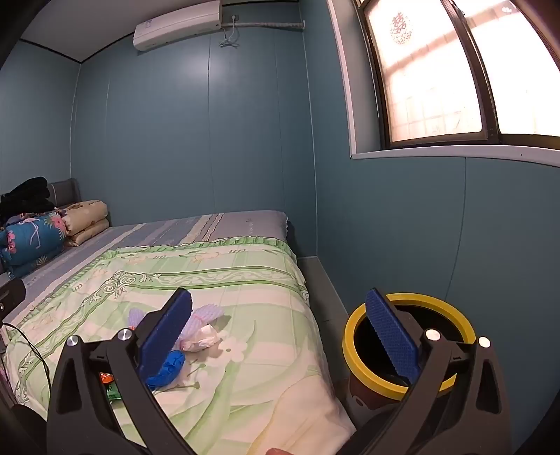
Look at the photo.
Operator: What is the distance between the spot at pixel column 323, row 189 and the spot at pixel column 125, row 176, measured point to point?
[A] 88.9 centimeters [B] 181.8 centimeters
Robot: B
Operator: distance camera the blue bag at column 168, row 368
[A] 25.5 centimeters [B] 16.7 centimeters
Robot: A
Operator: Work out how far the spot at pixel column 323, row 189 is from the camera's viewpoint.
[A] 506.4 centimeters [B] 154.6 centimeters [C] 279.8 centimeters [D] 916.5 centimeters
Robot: B
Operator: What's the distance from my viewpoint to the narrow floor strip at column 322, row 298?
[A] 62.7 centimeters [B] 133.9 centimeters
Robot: B
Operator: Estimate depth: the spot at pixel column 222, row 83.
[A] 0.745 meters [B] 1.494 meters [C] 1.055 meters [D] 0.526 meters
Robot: B
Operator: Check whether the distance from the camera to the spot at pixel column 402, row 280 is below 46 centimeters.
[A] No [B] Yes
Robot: A
